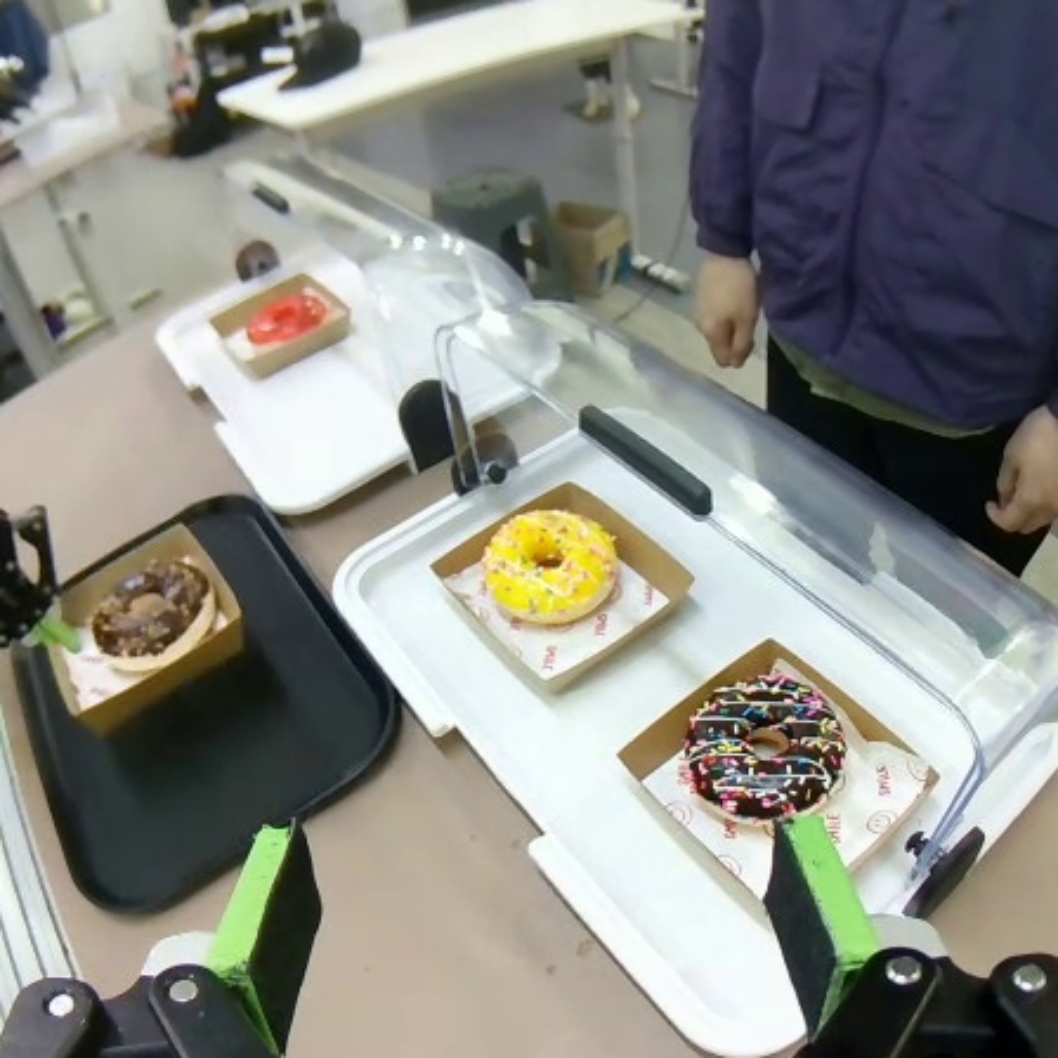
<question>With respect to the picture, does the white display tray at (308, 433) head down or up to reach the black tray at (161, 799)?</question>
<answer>Down.</answer>
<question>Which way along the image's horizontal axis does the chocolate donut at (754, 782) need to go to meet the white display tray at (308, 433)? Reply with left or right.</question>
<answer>Left.</answer>
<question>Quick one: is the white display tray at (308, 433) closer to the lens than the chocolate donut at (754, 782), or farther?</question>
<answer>Farther.</answer>
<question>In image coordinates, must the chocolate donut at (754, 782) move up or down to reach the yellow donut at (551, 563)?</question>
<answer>Up.</answer>
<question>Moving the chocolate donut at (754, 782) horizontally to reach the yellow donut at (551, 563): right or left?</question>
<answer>Left.</answer>
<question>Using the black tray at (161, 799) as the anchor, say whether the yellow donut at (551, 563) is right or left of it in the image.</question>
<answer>Right.</answer>
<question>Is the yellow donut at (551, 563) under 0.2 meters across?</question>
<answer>Yes.</answer>
